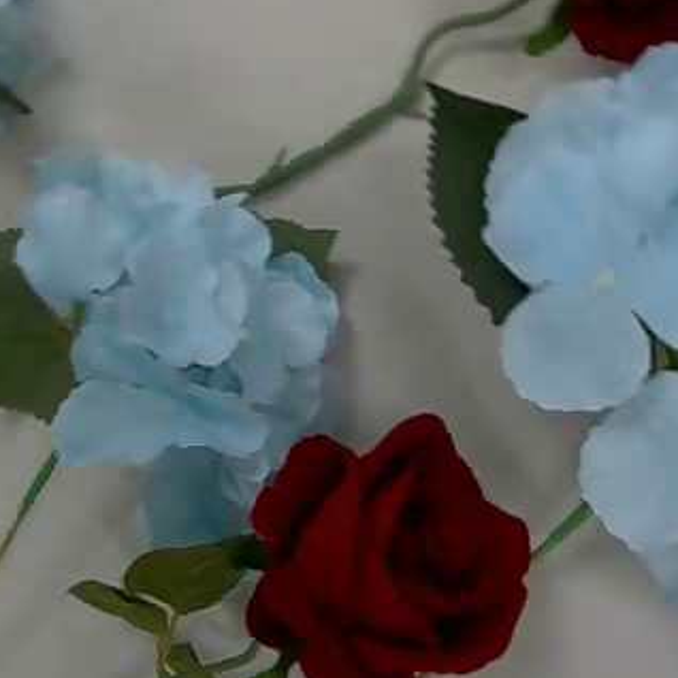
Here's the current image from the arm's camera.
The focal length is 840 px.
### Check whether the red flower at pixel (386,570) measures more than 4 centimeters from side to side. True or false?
True

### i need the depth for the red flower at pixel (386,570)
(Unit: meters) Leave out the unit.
0.230

